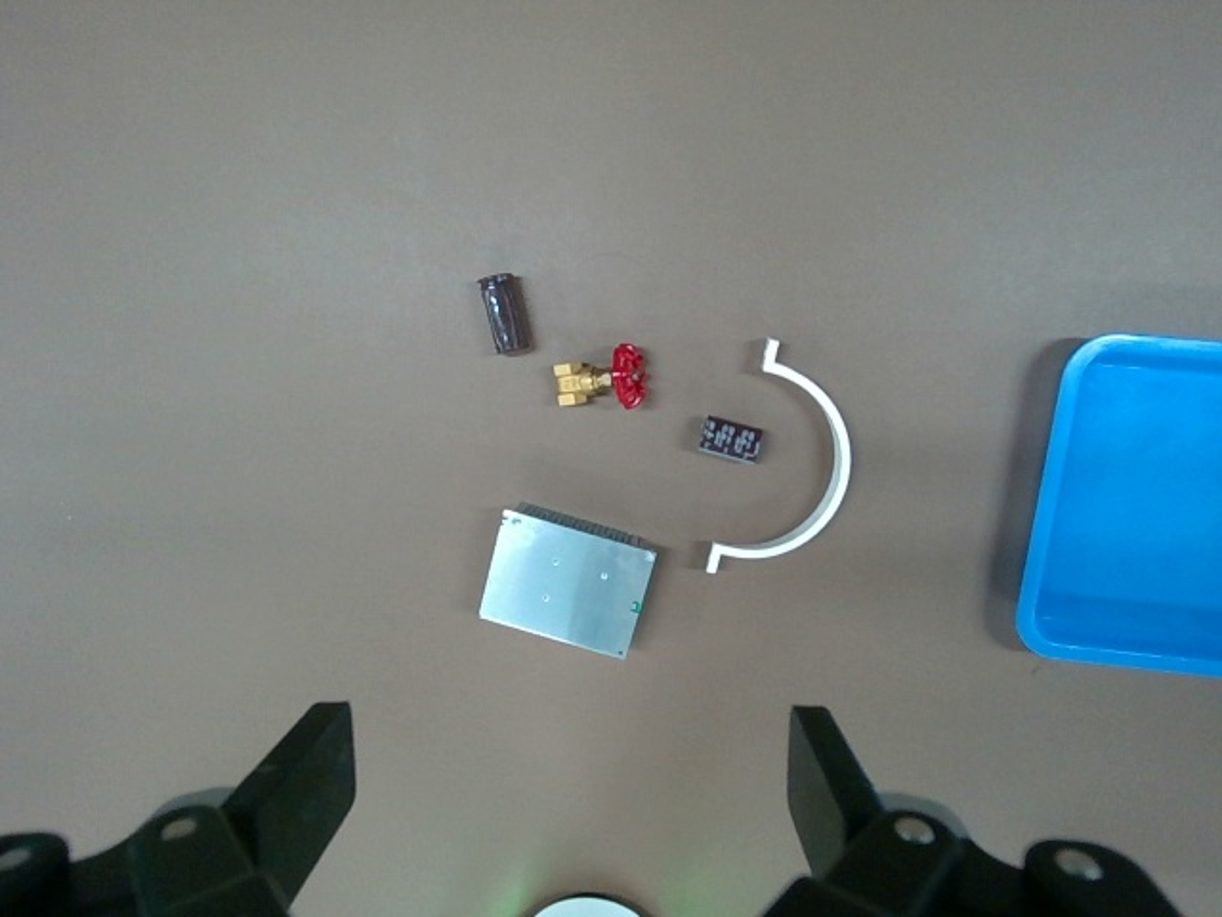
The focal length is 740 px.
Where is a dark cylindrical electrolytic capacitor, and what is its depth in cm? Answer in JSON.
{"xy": [503, 295], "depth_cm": 59.0}
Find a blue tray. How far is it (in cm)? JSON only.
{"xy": [1121, 581], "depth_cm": 61.3}
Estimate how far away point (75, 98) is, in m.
0.614
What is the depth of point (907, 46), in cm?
55.7
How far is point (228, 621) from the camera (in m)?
0.686
